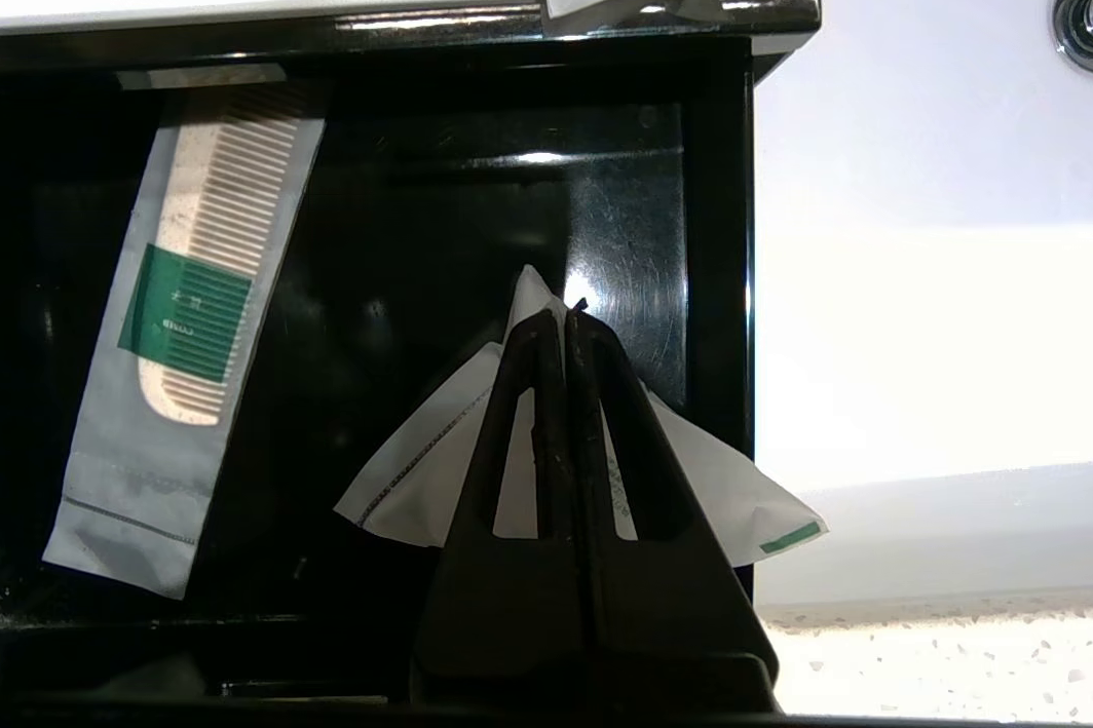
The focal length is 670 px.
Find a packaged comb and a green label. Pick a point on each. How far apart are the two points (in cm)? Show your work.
Packaged comb: at (237, 141), depth ≈ 16.2 cm
Green label: at (187, 300), depth ≈ 16.7 cm
Difference across the image ≈ 4.1 cm
Depth difference = 16.7 − 16.2 = 0.5 cm
Distance = √(difference across the image² + depth difference²) = √(4.1² + 0.5²) = 4.1 cm
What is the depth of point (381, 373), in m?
0.174
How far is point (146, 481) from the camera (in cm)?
17.6
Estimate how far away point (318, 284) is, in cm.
17.0
